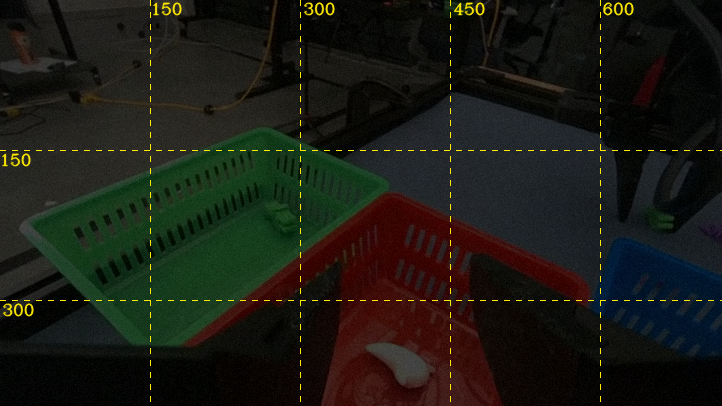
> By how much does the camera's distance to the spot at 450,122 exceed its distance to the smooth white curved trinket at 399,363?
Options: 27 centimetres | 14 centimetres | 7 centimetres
27 centimetres
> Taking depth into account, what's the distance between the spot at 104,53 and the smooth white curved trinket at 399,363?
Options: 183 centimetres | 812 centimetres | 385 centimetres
385 centimetres
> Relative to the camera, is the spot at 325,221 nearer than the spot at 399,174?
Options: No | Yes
Yes
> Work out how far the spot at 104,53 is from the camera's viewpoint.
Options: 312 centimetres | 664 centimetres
312 centimetres
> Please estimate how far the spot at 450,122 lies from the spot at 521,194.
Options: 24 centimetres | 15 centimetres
15 centimetres
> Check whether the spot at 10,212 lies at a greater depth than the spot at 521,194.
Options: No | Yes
Yes
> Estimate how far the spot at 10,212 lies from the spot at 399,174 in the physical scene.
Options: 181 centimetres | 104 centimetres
181 centimetres
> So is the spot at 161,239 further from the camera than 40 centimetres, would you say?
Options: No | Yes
No
